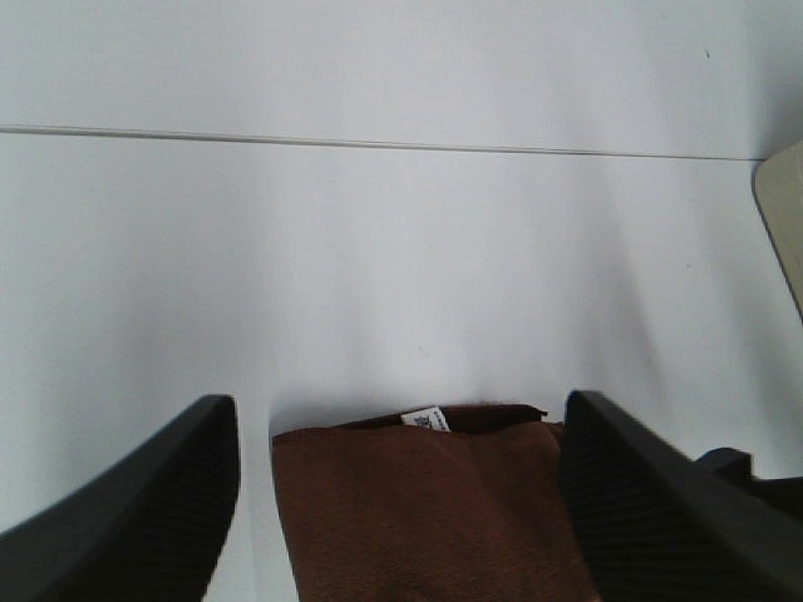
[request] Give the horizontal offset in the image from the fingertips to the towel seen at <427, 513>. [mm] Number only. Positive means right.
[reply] +16
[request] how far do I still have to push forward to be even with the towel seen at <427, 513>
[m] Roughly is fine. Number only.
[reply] 0.14
